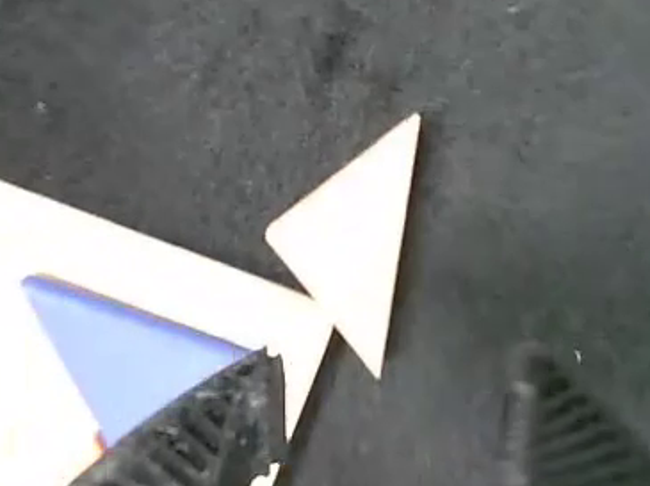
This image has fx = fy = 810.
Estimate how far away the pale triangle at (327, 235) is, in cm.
15.5
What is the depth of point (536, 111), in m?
0.150
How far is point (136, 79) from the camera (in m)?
0.150
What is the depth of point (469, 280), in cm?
15.8
